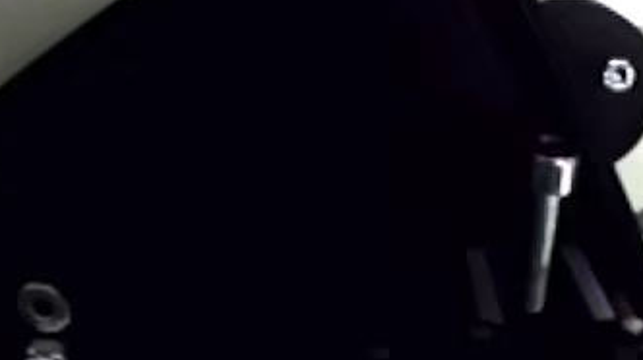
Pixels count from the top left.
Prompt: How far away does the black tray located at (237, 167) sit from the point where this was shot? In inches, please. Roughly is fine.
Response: 7 in

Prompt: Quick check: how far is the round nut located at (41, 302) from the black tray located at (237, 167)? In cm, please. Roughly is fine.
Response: 7 cm

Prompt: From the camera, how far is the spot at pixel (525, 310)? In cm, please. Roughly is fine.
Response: 18 cm

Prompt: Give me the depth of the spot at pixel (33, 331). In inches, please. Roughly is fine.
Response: 8 in

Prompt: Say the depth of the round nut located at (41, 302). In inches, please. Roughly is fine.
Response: 8 in

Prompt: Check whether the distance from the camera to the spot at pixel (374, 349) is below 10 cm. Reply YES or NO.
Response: NO

